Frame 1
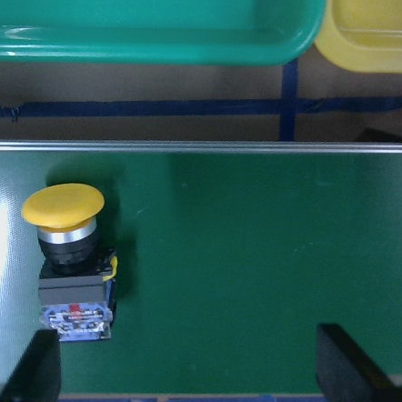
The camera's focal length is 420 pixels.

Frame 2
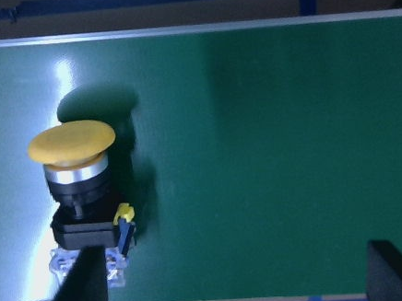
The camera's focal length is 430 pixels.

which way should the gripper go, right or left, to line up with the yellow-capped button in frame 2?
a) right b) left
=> b) left
